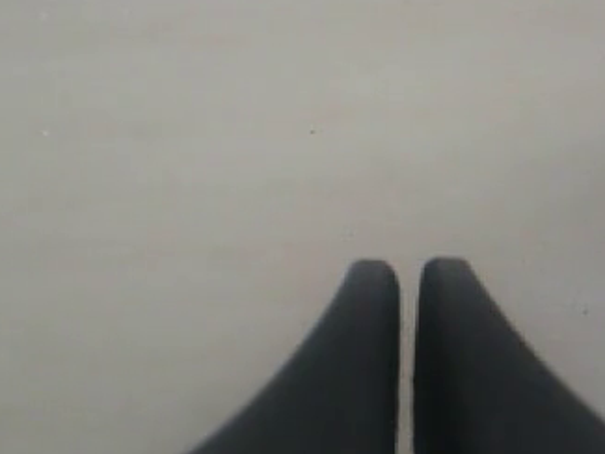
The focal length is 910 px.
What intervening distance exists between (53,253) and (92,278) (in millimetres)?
27

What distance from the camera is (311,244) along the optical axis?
0.412 m

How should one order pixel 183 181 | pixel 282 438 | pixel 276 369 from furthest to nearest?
pixel 183 181 > pixel 276 369 > pixel 282 438

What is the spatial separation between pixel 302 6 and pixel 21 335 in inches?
12.29

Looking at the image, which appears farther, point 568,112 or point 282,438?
point 568,112

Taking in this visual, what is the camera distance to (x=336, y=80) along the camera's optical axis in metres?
0.526

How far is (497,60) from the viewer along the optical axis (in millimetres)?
527

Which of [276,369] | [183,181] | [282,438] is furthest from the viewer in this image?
[183,181]

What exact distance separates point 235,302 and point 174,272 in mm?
35

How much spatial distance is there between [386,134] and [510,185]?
0.077 metres

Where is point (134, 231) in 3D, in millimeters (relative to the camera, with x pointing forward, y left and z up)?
(433, 75, -1)

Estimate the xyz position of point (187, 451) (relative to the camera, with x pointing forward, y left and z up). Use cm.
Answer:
(33.4, 3.9, -7.6)

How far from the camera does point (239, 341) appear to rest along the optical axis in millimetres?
372

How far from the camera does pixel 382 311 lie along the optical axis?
3.96 inches

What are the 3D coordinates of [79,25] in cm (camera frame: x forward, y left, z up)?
(61.3, 14.5, 13.3)

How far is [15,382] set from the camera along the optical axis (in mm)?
369

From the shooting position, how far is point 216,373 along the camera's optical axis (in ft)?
1.183

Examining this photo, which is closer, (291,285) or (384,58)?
(291,285)

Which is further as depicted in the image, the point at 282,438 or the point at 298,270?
the point at 298,270

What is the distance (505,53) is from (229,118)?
0.558 feet

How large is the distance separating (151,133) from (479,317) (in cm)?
41.6

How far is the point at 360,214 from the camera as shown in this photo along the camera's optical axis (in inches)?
16.73

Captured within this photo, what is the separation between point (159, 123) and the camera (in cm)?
50.4
